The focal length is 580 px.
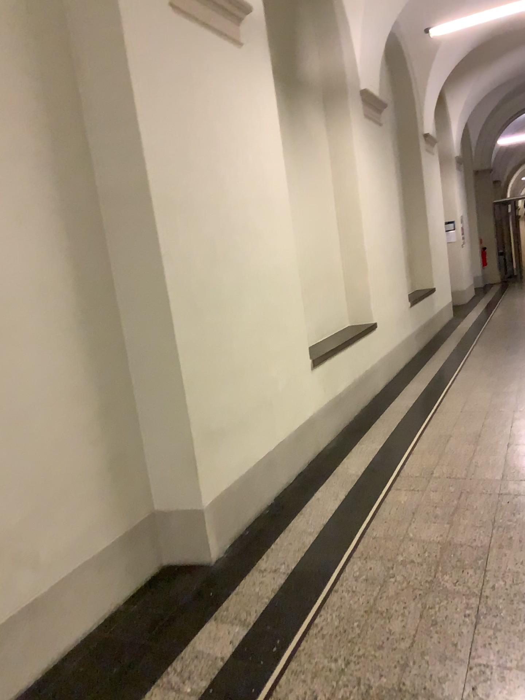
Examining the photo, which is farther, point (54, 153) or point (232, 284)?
point (232, 284)

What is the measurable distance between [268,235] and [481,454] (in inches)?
78.5

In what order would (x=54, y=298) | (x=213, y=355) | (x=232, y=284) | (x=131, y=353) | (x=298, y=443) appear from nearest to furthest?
(x=54, y=298) < (x=131, y=353) < (x=213, y=355) < (x=232, y=284) < (x=298, y=443)

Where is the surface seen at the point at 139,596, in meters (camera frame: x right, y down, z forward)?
(-0.57, 1.18, 2.71)

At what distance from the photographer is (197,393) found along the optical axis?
117 inches

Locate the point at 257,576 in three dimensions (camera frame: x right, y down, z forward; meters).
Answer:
(-0.02, 1.09, 2.71)

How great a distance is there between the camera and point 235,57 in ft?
11.6

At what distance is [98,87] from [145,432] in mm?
1657

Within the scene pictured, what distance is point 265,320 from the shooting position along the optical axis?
3.70 meters

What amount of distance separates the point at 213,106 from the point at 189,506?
2172 millimetres

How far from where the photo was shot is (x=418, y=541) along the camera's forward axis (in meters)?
2.81

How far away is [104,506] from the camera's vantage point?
2.67 metres

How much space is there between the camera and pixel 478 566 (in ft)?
8.30

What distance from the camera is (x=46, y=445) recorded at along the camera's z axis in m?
2.37

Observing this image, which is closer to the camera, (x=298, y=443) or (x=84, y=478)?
(x=84, y=478)

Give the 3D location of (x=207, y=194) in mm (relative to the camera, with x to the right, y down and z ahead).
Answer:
(-290, -804, 3160)

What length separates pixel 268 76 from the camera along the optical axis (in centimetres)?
407

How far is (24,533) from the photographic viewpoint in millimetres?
2246

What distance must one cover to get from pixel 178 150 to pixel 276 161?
50.0 inches

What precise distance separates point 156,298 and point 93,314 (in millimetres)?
304

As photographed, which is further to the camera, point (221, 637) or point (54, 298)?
point (54, 298)

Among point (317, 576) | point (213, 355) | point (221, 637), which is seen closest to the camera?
point (221, 637)

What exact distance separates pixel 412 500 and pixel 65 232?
2.31 meters
